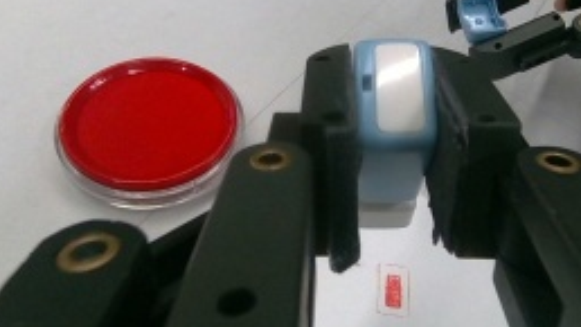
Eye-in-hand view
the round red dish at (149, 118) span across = 7.5 cm
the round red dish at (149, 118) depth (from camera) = 22.0 cm
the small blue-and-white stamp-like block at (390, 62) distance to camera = 9.8 cm
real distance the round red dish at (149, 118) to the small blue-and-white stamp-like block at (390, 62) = 15.8 cm
